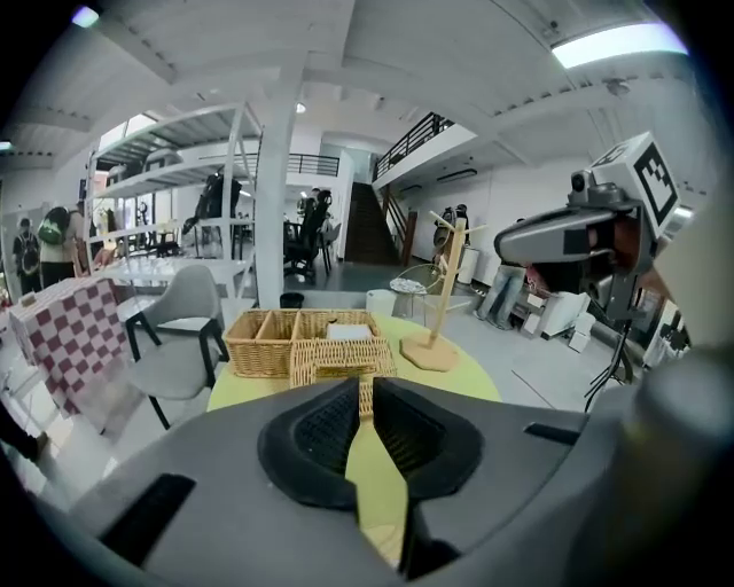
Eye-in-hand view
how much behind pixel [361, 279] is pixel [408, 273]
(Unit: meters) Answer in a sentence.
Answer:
Relative to pixel [361, 279], pixel [408, 273] is further back by 0.73 m.
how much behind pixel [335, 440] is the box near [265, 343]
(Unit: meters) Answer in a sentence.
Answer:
Relative to pixel [335, 440], the box near [265, 343] is further back by 0.20 m.
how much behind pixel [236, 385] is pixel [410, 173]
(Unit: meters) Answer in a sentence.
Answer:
Relative to pixel [236, 385], pixel [410, 173] is further back by 3.55 m.
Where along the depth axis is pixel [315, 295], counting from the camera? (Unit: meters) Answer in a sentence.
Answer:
The camera depth at pixel [315, 295] is 1.89 m.
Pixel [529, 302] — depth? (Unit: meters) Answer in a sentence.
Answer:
The range from the camera to pixel [529, 302] is 2.02 m.
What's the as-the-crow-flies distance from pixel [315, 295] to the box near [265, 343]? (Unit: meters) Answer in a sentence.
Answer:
A string stretched from pixel [315, 295] to the box near [265, 343] would measure 1.68 m.
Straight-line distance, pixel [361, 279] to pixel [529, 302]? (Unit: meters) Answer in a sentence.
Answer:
The direct distance between pixel [361, 279] and pixel [529, 302] works out to 2.55 m.
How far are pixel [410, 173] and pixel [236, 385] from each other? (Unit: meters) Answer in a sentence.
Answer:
The Euclidean distance from pixel [410, 173] to pixel [236, 385] measures 4.95 m.
